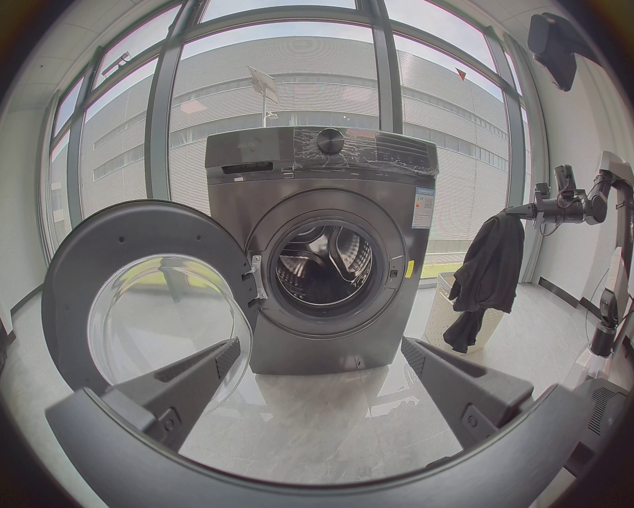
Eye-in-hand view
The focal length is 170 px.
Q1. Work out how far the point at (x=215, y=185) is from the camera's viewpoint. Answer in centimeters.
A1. 35.8

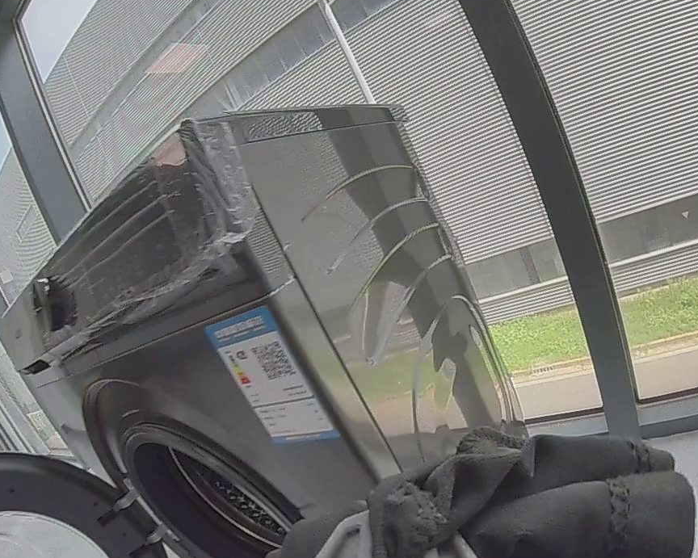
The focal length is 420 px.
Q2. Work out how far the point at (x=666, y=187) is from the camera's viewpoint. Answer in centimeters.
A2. 64.1

